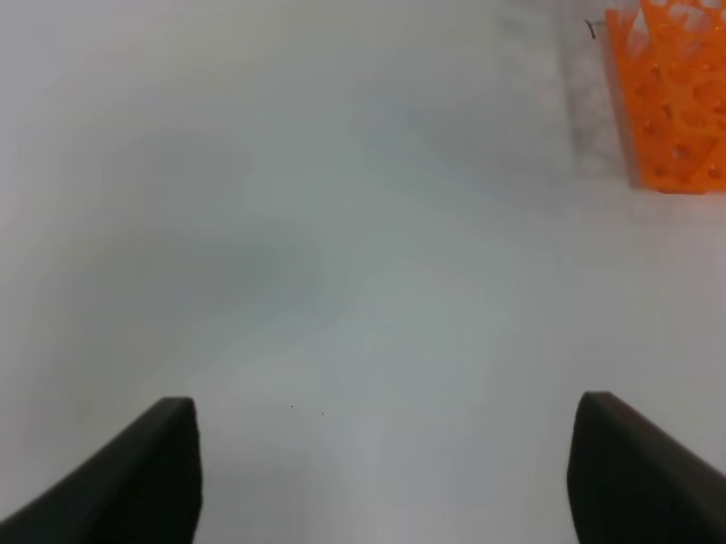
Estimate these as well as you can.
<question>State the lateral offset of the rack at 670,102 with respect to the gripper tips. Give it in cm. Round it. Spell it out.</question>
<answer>right by eighteen centimetres</answer>
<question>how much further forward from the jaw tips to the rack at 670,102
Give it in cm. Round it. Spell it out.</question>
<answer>thirty-three centimetres</answer>
